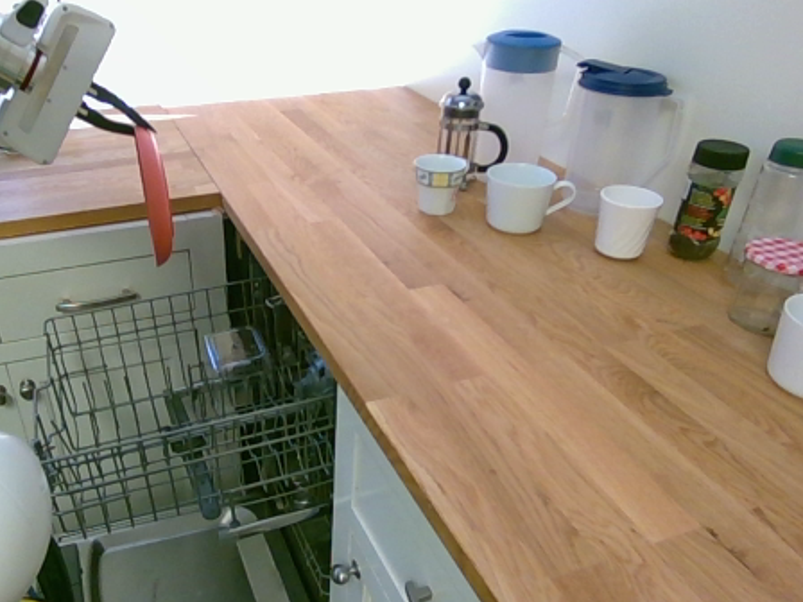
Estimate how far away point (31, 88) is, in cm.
83.6
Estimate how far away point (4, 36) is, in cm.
79.3
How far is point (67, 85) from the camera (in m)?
0.857
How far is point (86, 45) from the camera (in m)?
0.845
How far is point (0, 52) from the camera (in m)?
0.794
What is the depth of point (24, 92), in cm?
84.1
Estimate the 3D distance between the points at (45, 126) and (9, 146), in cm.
5.1
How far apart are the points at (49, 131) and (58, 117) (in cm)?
2.1
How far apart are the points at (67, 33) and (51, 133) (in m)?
0.122
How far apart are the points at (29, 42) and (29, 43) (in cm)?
0.2
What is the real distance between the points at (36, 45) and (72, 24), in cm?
5.0
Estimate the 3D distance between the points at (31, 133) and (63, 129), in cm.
3.9
